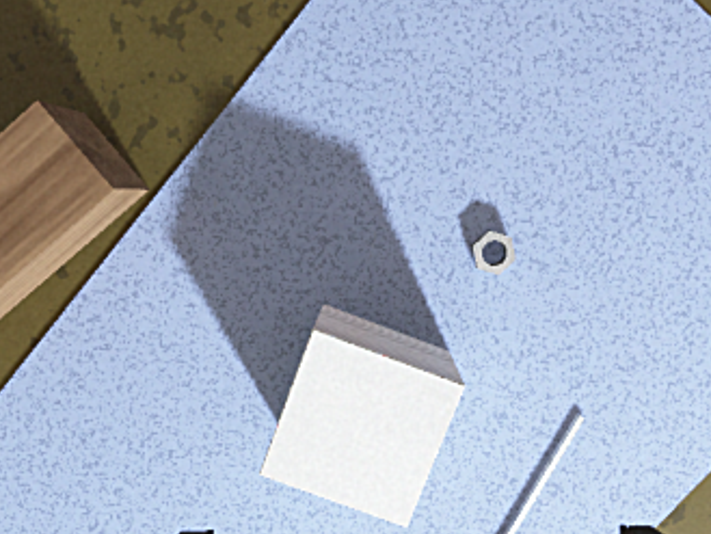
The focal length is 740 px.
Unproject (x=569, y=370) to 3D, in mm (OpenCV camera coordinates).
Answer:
(74, 36, 252)

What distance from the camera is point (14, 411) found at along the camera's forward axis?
0.847 feet

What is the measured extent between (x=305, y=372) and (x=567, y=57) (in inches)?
5.15

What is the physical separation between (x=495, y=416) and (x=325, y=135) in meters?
0.111

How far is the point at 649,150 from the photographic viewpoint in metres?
0.244

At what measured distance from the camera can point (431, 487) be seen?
25.7 cm

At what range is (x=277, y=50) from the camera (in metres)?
0.244

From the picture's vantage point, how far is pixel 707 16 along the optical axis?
0.785 ft

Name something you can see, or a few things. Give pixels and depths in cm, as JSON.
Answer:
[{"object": "hex key", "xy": [530, 500], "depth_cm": 25.4}, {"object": "nut", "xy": [506, 251], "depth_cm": 24.2}, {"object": "block", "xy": [364, 416], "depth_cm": 20.8}]

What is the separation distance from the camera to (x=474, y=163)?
24.6cm

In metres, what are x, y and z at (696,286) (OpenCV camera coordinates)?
(0.115, 0.007, 0.248)

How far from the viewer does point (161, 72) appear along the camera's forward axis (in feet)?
0.811

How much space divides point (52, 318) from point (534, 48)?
183mm

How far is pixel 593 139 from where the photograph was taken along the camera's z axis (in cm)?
24.4
